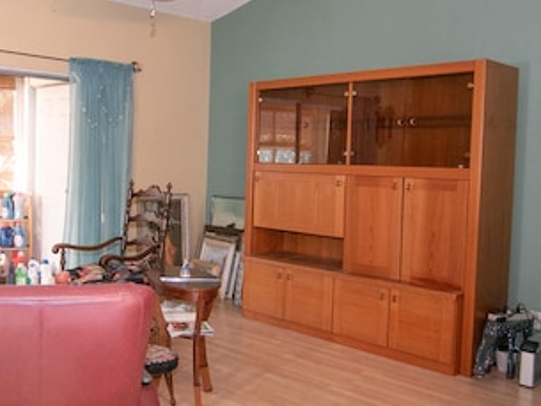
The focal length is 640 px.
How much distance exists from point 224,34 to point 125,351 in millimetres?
4914

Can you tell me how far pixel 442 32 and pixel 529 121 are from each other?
894 millimetres

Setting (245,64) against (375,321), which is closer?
(375,321)

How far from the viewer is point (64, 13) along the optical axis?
506cm

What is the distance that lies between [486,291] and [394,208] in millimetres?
776

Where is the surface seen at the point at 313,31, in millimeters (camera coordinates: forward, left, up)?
(5560, -350, 1479)

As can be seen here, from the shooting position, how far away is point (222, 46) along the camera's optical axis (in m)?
6.23

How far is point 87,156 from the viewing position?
17.1ft

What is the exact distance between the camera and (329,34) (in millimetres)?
5467

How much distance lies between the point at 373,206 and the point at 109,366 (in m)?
3.24

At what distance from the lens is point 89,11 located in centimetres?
524

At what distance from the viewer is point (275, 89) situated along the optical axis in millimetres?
5233

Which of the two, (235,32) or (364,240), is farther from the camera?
(235,32)

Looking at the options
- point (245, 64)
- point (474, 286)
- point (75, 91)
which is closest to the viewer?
point (474, 286)

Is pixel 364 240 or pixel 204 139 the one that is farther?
pixel 204 139

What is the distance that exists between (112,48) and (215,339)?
2651mm

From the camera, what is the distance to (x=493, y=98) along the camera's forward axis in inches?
168

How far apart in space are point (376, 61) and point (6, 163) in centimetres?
352

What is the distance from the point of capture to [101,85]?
5.27m

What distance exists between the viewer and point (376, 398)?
3.80 m

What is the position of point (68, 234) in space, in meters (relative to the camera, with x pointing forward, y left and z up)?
(5.23, 1.70, -0.27)

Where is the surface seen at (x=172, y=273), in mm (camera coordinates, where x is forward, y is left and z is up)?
(4466, 690, -496)

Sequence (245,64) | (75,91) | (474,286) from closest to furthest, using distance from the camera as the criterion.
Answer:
(474,286)
(75,91)
(245,64)
